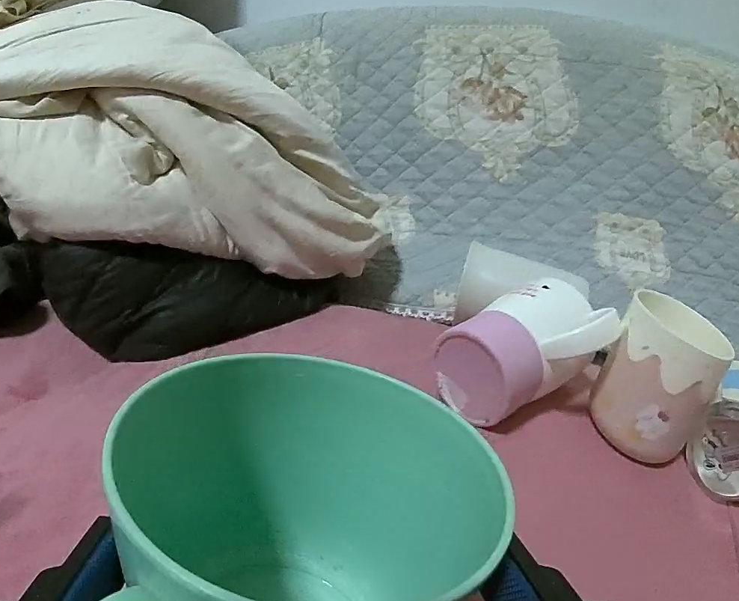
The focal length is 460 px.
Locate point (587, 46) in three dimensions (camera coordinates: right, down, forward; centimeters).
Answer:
(26.1, -30.7, 43.5)

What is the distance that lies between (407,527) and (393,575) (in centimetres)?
1.6

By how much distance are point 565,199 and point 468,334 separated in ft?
0.978

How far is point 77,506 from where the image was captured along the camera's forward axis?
0.596ft

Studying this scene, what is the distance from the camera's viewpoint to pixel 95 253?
0.312m

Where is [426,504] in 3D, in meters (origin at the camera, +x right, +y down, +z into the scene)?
(0.018, 0.057, 0.121)

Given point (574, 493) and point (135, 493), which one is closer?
point (135, 493)

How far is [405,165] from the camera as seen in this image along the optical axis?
1.761 ft

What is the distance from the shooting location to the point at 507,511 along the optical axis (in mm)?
91

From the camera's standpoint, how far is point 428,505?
120 mm

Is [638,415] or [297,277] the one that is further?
[297,277]

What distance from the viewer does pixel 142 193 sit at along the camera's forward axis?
1.029 feet

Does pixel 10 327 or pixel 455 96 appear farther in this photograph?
pixel 455 96

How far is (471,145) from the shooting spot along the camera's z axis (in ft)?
1.666

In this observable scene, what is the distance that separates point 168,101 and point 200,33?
0.421 ft

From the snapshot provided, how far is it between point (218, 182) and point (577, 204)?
367 millimetres

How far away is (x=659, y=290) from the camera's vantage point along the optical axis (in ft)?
1.390

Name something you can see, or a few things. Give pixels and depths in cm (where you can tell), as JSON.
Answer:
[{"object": "pink-bottomed cup", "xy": [495, 367], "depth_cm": 25.3}, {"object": "small clear jar", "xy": [738, 441]}, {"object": "cream mug", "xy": [660, 382], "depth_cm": 23.5}, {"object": "green cup", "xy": [301, 546], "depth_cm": 13.3}]
